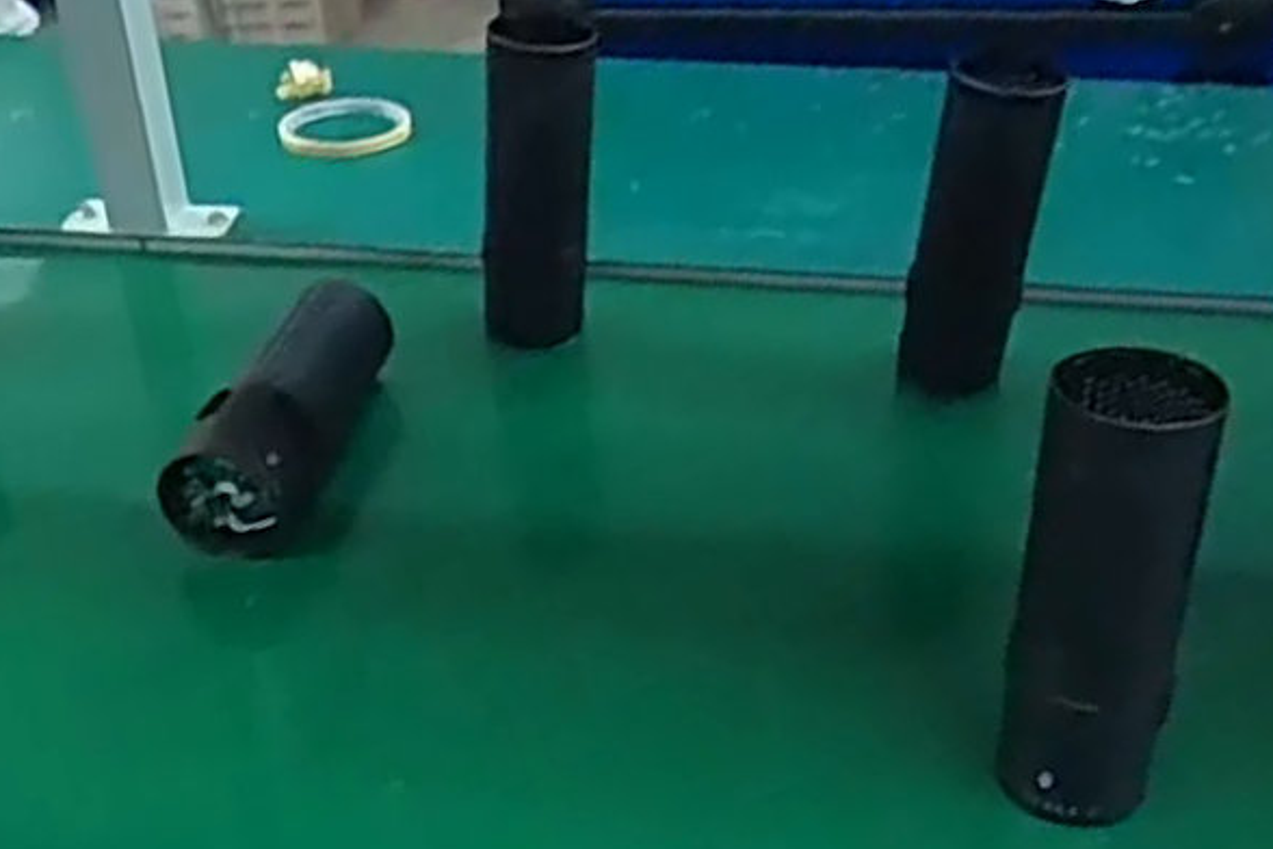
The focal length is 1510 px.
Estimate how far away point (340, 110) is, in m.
1.028
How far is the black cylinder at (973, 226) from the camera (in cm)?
76.3
